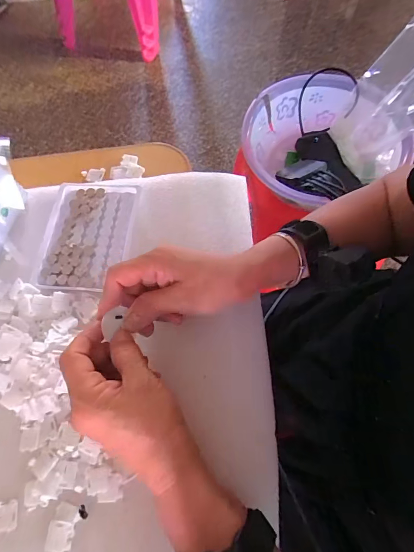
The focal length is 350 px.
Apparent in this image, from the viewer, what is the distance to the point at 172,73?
1.54 metres

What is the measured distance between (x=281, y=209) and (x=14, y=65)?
1.61 metres

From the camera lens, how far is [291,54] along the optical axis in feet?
5.07

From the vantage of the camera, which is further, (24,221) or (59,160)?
(59,160)

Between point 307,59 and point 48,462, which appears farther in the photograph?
point 307,59

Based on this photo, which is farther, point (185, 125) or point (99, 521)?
point (185, 125)

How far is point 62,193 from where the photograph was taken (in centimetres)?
40.0

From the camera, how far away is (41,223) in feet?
1.26

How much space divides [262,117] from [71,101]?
1.12 metres

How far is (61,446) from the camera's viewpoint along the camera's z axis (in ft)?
0.97

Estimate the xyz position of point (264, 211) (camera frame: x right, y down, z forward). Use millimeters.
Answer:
(105, -119, 639)

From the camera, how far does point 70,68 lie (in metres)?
1.53

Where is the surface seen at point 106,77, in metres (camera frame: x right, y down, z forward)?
(-0.443, -0.879, 1.545)

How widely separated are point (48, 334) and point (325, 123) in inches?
27.23

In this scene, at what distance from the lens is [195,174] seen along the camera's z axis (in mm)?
401

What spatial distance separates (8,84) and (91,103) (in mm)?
431

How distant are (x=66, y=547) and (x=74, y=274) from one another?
8.99 inches

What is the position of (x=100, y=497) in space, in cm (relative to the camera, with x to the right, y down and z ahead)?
(-8.6, 17.7, 27.9)

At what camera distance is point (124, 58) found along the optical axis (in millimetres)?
1605

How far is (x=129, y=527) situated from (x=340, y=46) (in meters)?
1.92

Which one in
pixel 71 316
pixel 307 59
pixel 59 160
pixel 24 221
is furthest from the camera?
pixel 307 59

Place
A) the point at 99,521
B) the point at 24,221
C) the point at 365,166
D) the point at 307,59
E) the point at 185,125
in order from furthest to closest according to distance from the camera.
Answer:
the point at 307,59 > the point at 185,125 > the point at 365,166 > the point at 24,221 > the point at 99,521

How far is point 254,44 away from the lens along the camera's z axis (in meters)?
1.57
